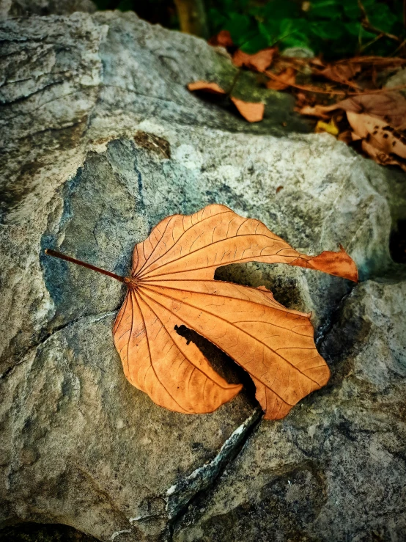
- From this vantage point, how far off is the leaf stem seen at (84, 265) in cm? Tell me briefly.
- About 33.4 cm from the camera.
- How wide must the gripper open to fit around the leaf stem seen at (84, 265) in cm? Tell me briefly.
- It's about 0.3 cm across.
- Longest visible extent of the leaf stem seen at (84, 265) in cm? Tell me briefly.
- That's around 5.3 cm.
